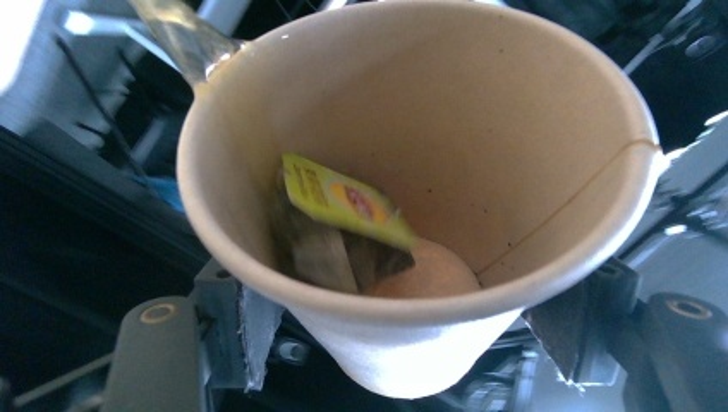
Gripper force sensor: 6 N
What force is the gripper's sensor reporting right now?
6 N
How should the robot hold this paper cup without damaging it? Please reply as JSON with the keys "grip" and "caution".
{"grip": "light, even pressure on both sides", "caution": "keep it upright and don't squeeze, as paper can crumple"}
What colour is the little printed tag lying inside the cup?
Yellow-green
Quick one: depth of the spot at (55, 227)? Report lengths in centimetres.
112.4 centimetres.
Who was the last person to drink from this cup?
I can't tell from the photo who drank from it.
